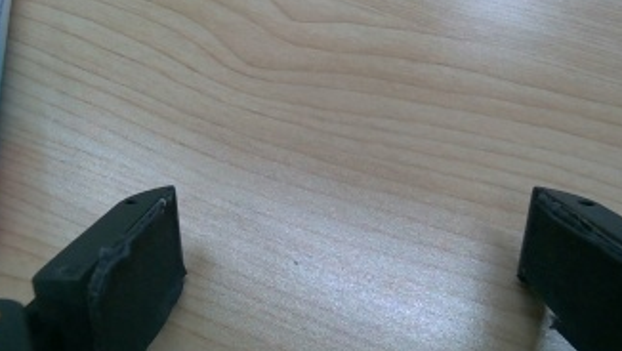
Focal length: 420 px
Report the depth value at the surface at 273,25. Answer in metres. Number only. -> 0.144
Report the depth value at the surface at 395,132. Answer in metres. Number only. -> 0.122
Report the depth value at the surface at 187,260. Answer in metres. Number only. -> 0.105
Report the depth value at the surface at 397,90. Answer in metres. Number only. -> 0.130
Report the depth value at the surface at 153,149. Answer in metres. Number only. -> 0.120
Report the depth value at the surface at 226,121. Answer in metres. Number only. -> 0.125
